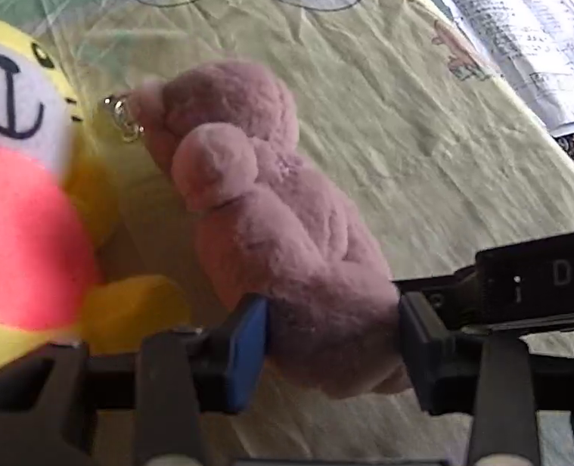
Is the camera closer to point <562, 129> than to point <559, 155>?
No

Find which of point <242, 430> and point <45, 322> lies farther from the camera. Tell me briefly.
That would be point <242, 430>.

Work out which of point <222, 447> and point <532, 400> is closer to the camera. Tell me briefly.
Point <532, 400>, it seems.

Quick one: depth of point <428, 144>? Tell me briefly.
Around 11.1 inches.

Estimate the real-world distance between point <562, 129> and point <559, 155>. Tell me briefly.
Looks like 7.3 inches.

